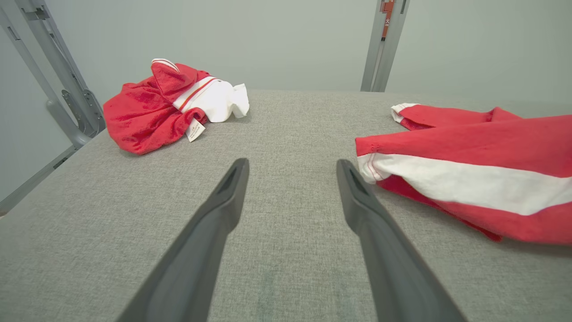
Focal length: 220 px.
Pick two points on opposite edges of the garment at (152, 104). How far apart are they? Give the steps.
Real size ≈ 17.5 cm
Edges: (106, 122), (220, 79)
Apparent size = √((220 − 106)² + (122 − 79)²) = 122 px
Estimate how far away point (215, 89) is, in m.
0.346
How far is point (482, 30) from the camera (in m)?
0.570
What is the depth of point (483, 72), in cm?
63.8
